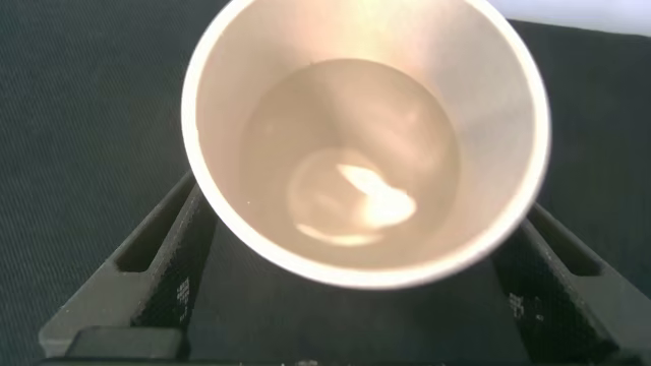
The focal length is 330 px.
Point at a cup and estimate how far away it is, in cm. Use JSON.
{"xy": [364, 115], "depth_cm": 12.6}
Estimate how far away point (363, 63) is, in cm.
11.7
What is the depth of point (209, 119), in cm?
8.6
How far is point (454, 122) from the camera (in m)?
0.110
